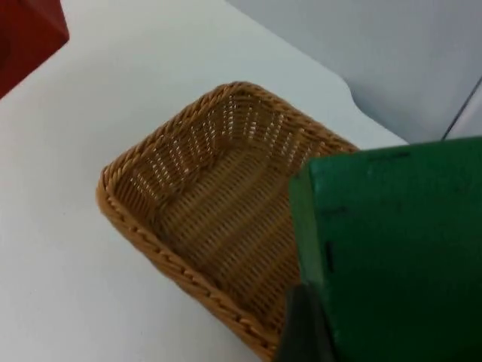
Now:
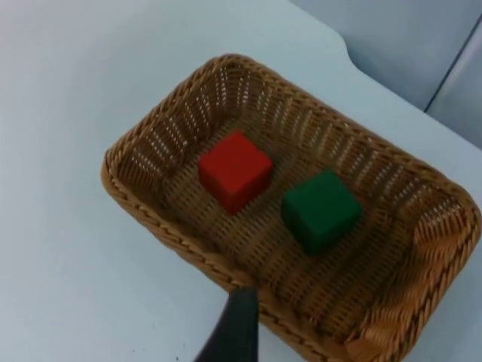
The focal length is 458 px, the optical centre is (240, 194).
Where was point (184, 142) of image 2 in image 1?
[186, 170]
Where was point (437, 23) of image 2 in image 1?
[448, 67]
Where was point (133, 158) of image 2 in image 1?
[132, 179]
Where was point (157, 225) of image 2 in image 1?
[157, 251]
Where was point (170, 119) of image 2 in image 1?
[174, 142]
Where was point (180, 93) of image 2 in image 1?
[187, 116]
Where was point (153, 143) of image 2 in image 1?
[154, 166]
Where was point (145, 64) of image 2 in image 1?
[145, 93]
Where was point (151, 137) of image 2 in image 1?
[152, 159]
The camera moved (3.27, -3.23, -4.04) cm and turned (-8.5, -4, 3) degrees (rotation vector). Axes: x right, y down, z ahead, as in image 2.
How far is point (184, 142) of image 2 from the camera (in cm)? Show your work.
Same point in image 1: (186, 170)
Lens distortion: small
Without the rotation = (186, 170) rotated by (8.5, 4, -3) degrees = (215, 103)
Parallax in y = 103 - 142 = -39 px
Pixels from centre = 103 - 194 = -91 px
Depth = (focal length * move down - pixels from centre * move ahead) / parallax = (458 * (-3.23) - (-91) * (-4.04)) / (-39) = (-1479.34 - 367.64) / (-39) = -1846.98 / (-39) = 47.4 cm
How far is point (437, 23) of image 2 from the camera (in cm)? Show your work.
Same point in image 1: (448, 67)
Lens distortion: small
Without the rotation = (448, 67) rotated by (8.5, 4, -3) degrees = (492, -29)
Parallax in x = 492 - 437 = 55 px
Pixels from centre = 492 - 240 = 252 px
Depth = (focal length * move right - pixels from centre * move ahead) / parallax = (458 * 3.27 - 252 * (-4.04)) / 55 = (1497.66 - (-1018.08)) / 55 = 2515.74 / 55 = 45.7 cm
